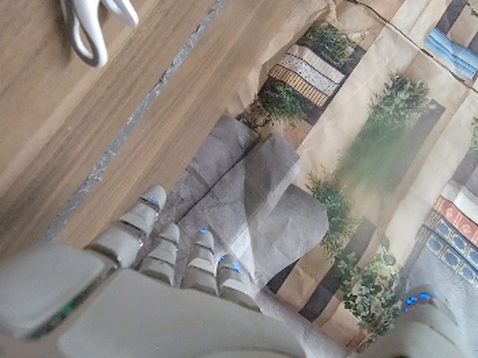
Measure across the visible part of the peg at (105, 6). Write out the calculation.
True size ≈ 3.1 cm
Opposite edges: (65, 17), (129, 0)
Apparent size = √((129 - 65)² + (17 - 0)²) = 66 px
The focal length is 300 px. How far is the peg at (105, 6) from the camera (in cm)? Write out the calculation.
Distance = focal length × true size / apparent size = 300 × 3.1 / 66 = 14.1 cm
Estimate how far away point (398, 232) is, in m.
0.53
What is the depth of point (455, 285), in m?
0.53
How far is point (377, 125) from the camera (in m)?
0.57
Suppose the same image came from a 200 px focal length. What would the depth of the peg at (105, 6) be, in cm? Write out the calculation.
Distance = focal length × true size / apparent size = 200 × 3.1 / 66 = 9.4 cm
